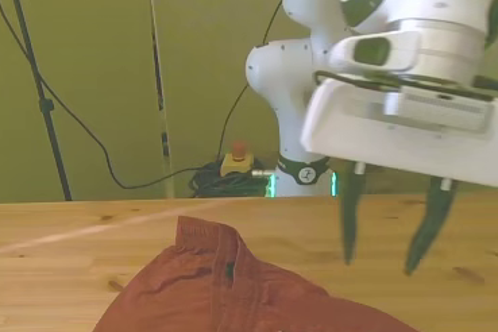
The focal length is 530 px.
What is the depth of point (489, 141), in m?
0.48
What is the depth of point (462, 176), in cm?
48.6
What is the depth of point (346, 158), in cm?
48.8
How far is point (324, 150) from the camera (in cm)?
48.5
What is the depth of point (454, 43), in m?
0.44
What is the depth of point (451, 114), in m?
0.47
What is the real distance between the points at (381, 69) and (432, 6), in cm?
6.3
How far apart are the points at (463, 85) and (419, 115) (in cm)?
4.3
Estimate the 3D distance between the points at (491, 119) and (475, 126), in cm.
1.4
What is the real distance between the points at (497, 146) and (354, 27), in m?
0.19
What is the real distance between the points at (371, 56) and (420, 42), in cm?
4.0
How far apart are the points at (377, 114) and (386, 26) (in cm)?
7.5
